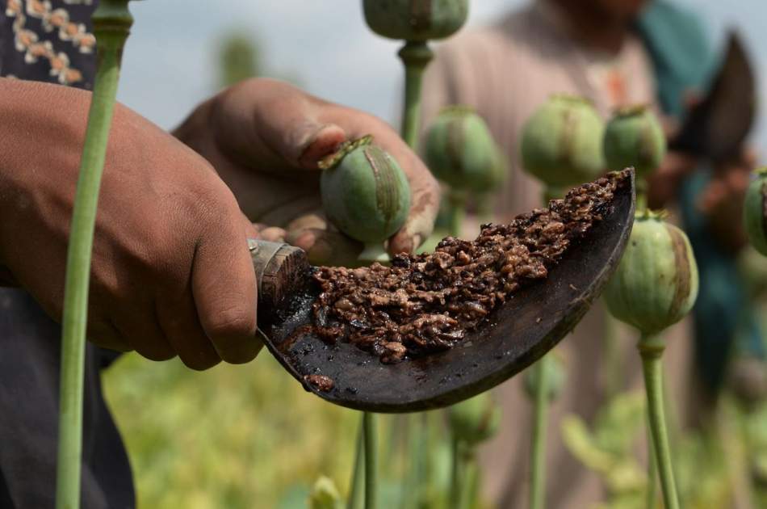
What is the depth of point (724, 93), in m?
1.44
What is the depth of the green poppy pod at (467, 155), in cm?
98.7
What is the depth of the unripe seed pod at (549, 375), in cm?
109.3
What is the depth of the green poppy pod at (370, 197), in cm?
72.1
